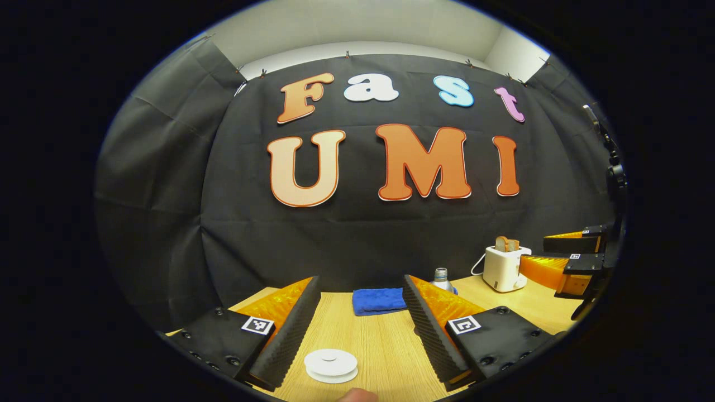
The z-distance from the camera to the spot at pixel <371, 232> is 629 millimetres.
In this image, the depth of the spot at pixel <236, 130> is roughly 631 millimetres.
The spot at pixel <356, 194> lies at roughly 629 millimetres from the camera.
